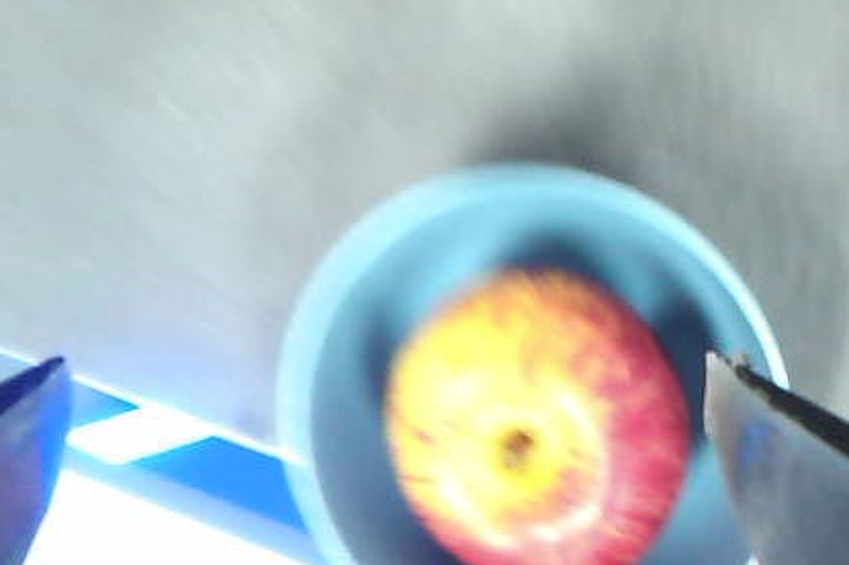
(1) how much sideways and how much vertical for the gripper to target the blue bowl at [336, 475]
(Unit: inches) Digits only. Positive means right and up.
Solution: -0.7, -3.2
(2) how far ahead of the gripper tips is the blue bowl at [336, 475] along its axis
(Unit: inches) Digits only.
Solution: 3.3
